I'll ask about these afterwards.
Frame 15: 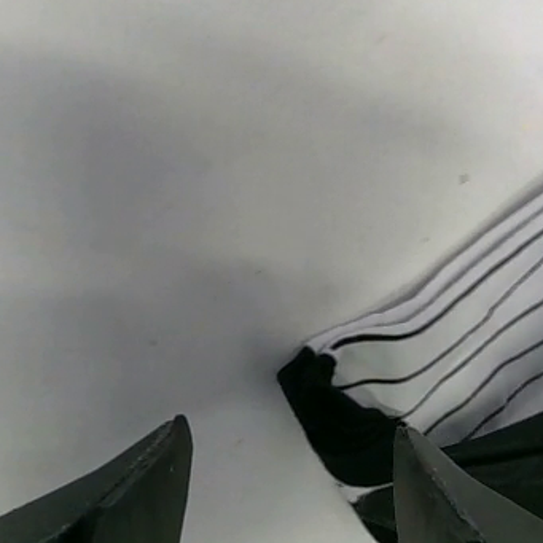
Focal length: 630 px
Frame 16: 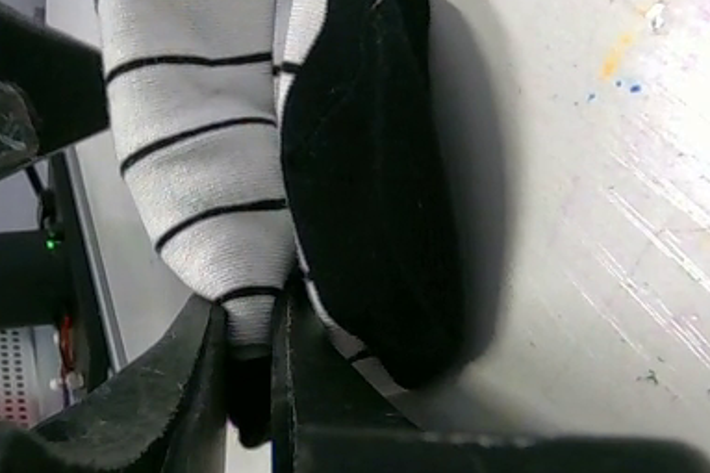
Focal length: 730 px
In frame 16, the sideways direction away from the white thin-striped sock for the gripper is right.
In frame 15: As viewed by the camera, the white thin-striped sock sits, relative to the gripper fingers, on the right.
